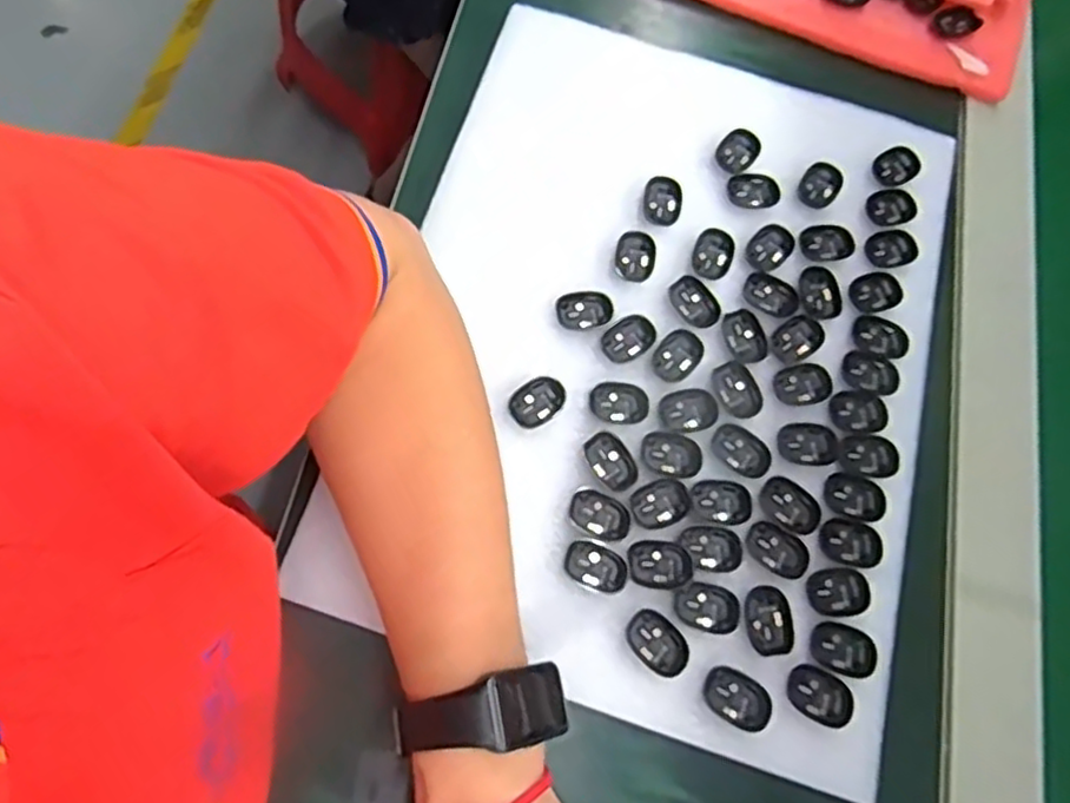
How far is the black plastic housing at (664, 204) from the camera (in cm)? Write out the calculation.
Edge pixels: (662, 176), (662, 226)
Physical size: about 2.6 cm
Size in pixels = 226 - 176 = 50 px
Focal length: about 760 px
Depth = focal length * physical size / size in pixels = 760 * 2.6 / 50 = 39.5 cm
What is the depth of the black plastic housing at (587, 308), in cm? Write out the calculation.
Edge pixels: (555, 310), (613, 310)
Physical size: about 2.8 cm
Size in pixels = 613 - 555 = 58 px
Depth = focal length * physical size / size in pixels = 760 * 2.8 / 58 = 36.7 cm
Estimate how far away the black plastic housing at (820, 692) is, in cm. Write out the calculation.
Edge pixels: (787, 680), (852, 712)
Physical size: about 3.0 cm
Size in pixels = sqrt((852 - 787)^2 + (712 - 680)^2) = 72 px
Depth = focal length * physical size / size in pixels = 760 * 3.0 / 72 = 31.7 cm
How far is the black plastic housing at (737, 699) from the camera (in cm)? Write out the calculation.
Edge pixels: (705, 679), (769, 719)
Physical size: about 3.1 cm
Size in pixels = sqrt((769 - 705)^2 + (719 - 679)^2) = 75 px
Depth = focal length * physical size / size in pixels = 760 * 3.1 / 75 = 31.4 cm
